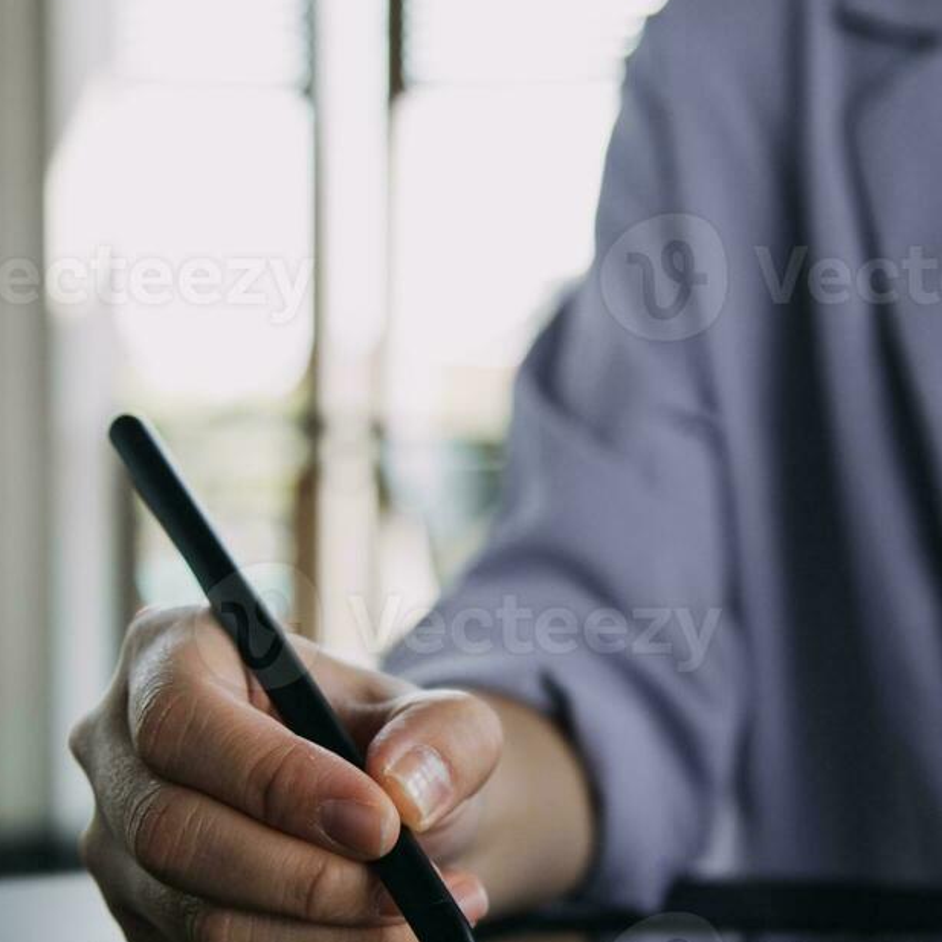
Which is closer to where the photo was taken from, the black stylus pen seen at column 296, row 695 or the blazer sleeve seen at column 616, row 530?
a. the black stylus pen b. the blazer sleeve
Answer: a
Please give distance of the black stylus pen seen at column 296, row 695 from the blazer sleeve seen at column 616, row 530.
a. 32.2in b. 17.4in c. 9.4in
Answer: c
